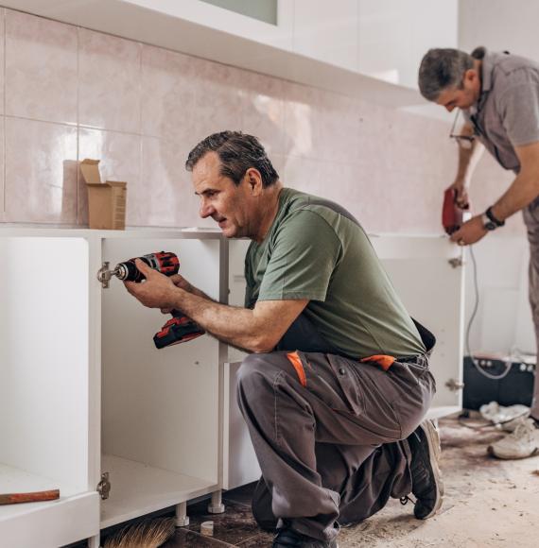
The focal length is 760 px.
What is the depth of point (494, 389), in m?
3.30
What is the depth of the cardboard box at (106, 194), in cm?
202.5
